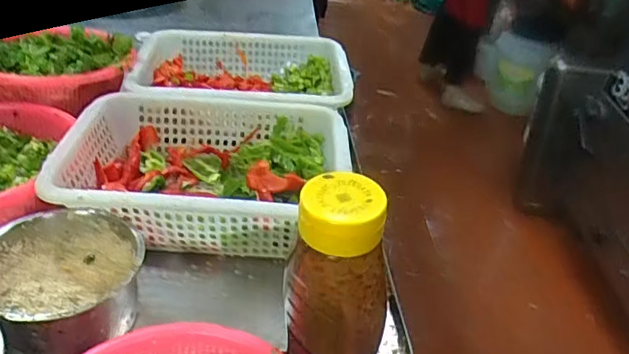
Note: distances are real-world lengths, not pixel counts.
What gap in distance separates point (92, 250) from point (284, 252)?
0.614ft

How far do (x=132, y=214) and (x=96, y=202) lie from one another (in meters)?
0.040

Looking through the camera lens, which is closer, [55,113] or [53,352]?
[53,352]

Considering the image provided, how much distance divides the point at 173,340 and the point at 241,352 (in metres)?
0.054

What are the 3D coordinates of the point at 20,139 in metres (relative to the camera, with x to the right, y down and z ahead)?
(-0.349, -0.045, 0.634)

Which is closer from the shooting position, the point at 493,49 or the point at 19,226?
the point at 19,226

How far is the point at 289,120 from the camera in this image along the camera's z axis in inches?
26.22

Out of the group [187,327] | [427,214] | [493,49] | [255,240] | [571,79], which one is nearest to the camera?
[187,327]

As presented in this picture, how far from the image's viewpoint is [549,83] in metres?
1.883

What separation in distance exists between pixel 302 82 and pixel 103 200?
0.415m

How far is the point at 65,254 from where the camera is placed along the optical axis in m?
0.501

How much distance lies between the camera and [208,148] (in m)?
0.674

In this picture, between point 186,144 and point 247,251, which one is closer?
point 247,251

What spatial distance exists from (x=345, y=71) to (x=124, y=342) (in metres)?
0.505

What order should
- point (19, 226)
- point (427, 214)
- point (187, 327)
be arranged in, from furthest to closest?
1. point (427, 214)
2. point (19, 226)
3. point (187, 327)

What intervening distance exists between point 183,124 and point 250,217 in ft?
0.714

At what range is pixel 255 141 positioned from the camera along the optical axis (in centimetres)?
67.3

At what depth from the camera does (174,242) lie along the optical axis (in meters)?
0.542

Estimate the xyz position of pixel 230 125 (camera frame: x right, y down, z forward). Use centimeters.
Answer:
(-10.8, -6.5, 68.0)

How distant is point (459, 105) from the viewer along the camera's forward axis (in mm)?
2671

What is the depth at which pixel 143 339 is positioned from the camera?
16.06 inches

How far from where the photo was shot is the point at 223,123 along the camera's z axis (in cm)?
68.0

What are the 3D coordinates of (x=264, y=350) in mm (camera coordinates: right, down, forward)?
(-39, 133, 409)
